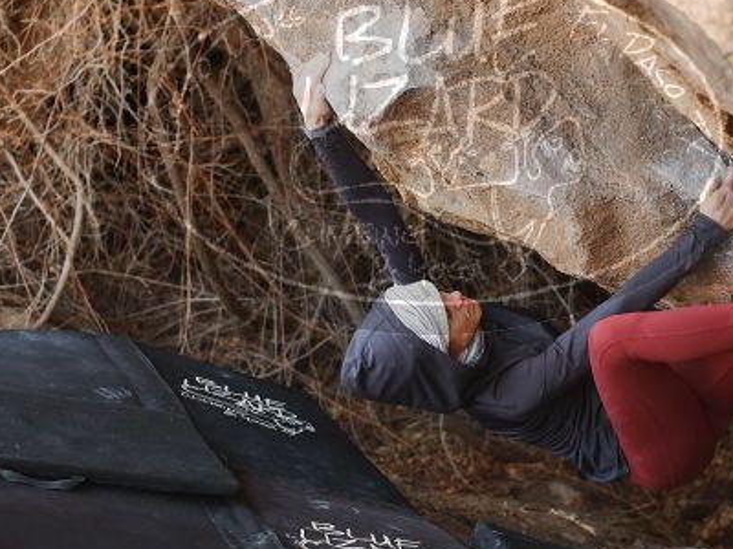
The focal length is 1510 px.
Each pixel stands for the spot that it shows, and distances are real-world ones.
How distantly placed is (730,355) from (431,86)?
0.82 meters

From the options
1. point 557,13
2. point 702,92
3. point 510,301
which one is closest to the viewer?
point 702,92

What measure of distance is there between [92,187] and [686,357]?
7.19 feet

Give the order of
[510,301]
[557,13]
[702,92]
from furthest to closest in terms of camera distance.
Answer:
[510,301], [557,13], [702,92]

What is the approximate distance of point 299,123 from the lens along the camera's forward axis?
4506 mm

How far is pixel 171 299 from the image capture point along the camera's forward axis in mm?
4924

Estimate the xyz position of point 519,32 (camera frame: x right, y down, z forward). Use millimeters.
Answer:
(308, -488, 3051)

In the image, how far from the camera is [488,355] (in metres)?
3.21

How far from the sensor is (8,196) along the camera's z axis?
15.0 feet

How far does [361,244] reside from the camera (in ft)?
15.5

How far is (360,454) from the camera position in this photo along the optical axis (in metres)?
3.53

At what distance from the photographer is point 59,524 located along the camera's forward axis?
8.22ft

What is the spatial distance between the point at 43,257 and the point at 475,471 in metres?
1.52

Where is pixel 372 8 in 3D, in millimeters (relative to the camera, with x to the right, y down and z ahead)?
(14, -538, 3083)

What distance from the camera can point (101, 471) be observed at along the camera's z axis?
2.74 meters

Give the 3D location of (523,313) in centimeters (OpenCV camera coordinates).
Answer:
(35, 9, 334)

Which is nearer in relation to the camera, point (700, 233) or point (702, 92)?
point (702, 92)

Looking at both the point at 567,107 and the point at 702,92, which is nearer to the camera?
the point at 702,92

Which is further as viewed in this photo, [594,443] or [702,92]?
[594,443]

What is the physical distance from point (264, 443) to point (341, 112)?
2.40 feet

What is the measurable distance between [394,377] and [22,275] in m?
1.94

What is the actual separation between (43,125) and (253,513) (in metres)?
1.97

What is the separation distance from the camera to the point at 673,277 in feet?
10.1
